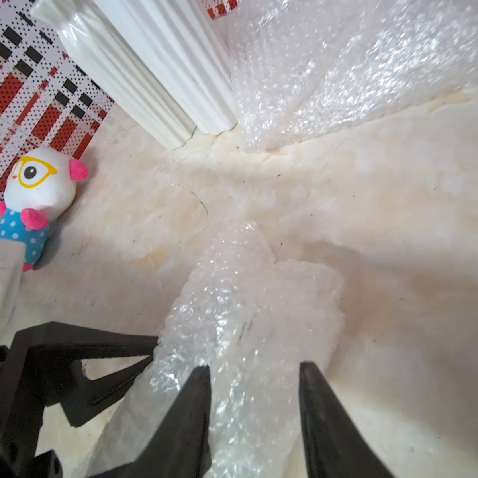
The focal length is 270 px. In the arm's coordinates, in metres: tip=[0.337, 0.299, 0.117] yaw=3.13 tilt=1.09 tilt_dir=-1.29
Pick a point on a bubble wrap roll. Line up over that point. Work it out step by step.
Bubble wrap roll: at (334, 62)
Where the gripper would land: (329, 399)
Gap right in the image ≈ 0.053 m
Gap up in the image ≈ 0.228 m
Image right, in the arm's axes = (cos(yaw), sin(yaw)) = (cos(3.13), sin(3.13)) = (-1.000, 0.012)
Image up, in the arm's axes = (-sin(yaw), cos(yaw)) = (-0.012, -1.000)
Move = gap right * image right + gap up * image up = 0.053 * (-1.000, 0.012) + 0.228 * (-0.012, -1.000) = (-0.056, -0.227) m
Goal = tip + move = (0.337, 0.299) + (-0.056, -0.227) = (0.281, 0.072) m
Length of the move = sqrt((-0.056)^2 + (-0.227)^2) = 0.234 m
Lined up to begin with (within 0.02 m)? 0.234 >= 0.02, so no
